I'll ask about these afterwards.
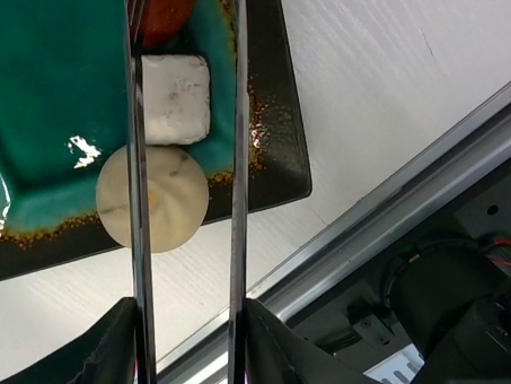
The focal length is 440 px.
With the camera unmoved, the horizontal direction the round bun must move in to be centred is right.
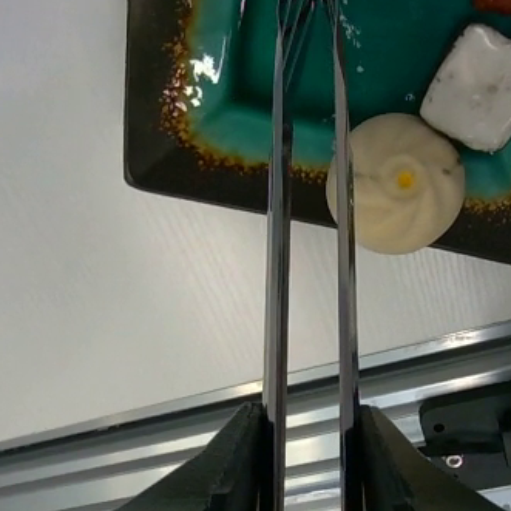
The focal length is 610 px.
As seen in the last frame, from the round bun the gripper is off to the left.
